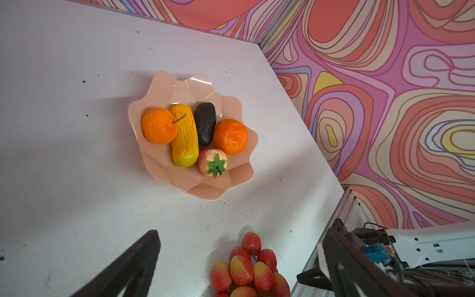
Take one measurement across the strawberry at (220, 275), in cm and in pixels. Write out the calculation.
True size ≈ 3.1 cm
Edge pixels: (210, 278), (230, 274)
Size in the image = √((230 - 210)² + (278 - 274)²) = 20 px
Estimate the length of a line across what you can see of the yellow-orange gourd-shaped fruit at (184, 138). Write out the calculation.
True size ≈ 11.4 cm
Edge pixels: (182, 104), (186, 166)
Size in the image = √((186 - 182)² + (166 - 104)²) = 62 px
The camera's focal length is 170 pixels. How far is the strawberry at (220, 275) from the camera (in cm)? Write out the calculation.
Distance from the camera = focal length · true size / size in the image = 170 · 3.1 / 20 = 26.4 cm
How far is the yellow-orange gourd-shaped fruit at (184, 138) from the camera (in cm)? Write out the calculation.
Distance from the camera = focal length · true size / size in the image = 170 · 11.4 / 62 = 31.3 cm
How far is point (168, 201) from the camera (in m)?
0.29
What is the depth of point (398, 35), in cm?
49.6
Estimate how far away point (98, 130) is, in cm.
27.2
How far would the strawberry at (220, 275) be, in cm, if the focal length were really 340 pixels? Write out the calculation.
Distance from the camera = focal length · true size / size in the image = 340 · 3.1 / 20 = 52.7 cm
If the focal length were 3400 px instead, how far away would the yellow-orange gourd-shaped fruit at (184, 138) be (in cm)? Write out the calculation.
Distance from the camera = focal length · true size / size in the image = 3400 · 11.4 / 62 = 625.2 cm
